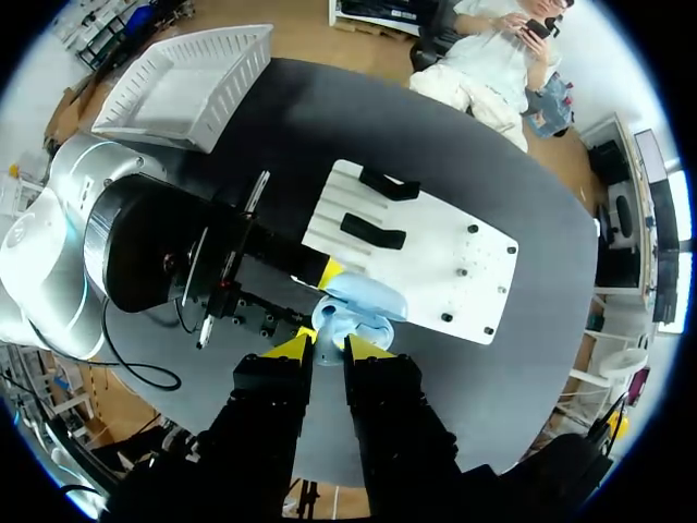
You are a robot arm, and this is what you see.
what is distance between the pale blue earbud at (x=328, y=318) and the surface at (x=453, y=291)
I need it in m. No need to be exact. 0.21
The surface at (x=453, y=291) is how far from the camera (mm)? 265
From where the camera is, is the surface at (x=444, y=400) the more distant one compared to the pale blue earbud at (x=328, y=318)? yes
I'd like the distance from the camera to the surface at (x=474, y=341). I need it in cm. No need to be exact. 26
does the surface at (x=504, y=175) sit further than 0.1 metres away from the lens yes
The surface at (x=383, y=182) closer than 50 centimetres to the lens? yes
